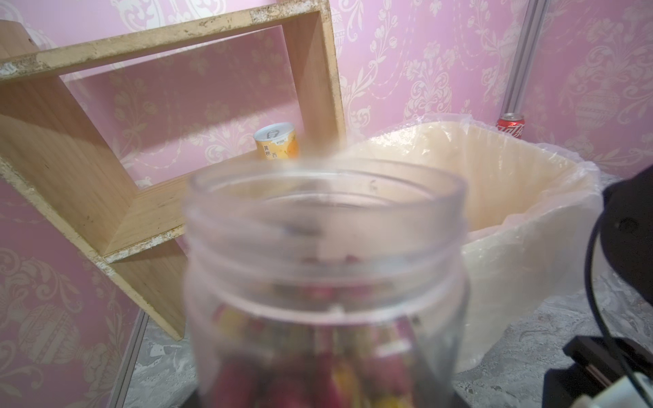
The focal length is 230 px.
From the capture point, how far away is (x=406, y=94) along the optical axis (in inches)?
24.91

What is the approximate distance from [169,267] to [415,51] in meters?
0.748

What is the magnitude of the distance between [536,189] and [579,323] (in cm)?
26.5

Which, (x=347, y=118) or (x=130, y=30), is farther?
(x=347, y=118)

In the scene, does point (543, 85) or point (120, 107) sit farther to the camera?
point (543, 85)

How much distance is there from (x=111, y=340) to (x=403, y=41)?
2.936ft

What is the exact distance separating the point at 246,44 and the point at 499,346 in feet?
2.157

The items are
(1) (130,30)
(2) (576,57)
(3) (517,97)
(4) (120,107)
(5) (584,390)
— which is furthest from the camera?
(3) (517,97)

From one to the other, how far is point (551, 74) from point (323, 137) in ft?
2.382

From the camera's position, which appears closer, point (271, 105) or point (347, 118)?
point (271, 105)

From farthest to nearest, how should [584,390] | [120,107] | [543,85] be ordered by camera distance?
[543,85] → [120,107] → [584,390]

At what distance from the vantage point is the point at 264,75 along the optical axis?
49.8 cm

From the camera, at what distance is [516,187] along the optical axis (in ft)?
0.832

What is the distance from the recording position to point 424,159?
13.70 inches

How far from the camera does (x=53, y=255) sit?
0.407m

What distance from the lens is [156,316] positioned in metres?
0.389

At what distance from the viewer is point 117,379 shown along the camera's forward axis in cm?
43.2

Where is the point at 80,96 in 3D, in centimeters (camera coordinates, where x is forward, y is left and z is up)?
(41.3, 44.1, 17.6)

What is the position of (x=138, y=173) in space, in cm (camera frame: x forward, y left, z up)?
(50.0, 40.6, 5.4)

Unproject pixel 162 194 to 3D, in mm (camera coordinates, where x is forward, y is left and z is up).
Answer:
(430, 304, 11)

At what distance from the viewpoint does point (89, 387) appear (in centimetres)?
39.3

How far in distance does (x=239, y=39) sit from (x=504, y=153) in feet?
1.605

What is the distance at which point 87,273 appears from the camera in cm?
45.9
